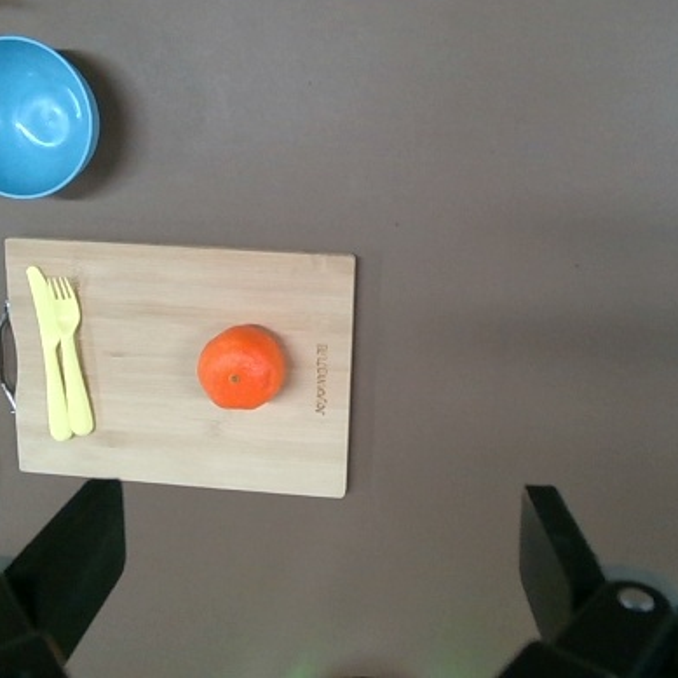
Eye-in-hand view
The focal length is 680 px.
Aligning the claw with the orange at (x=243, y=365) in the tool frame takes 4 in to the left and 2 in down.
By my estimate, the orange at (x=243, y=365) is 23 in from the camera.
